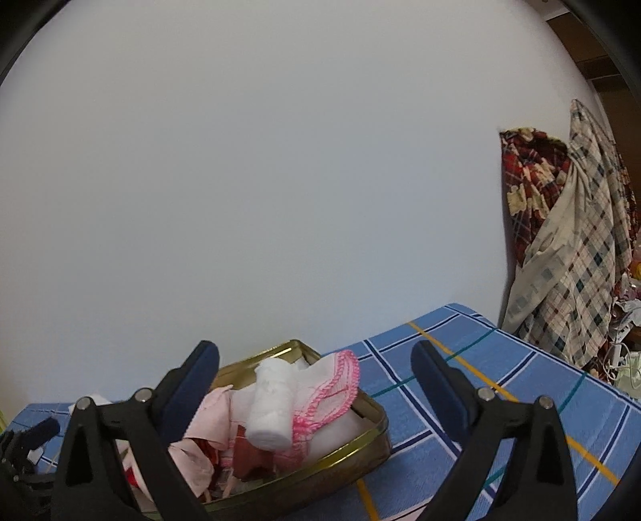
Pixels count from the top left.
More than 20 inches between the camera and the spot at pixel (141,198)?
nope
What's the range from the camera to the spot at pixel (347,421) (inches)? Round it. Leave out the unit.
8
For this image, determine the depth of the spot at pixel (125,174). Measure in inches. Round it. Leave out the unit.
10
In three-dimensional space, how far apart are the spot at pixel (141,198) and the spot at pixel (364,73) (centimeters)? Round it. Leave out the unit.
38
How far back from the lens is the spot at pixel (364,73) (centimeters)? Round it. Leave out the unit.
28
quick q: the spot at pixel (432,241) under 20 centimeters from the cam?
nope
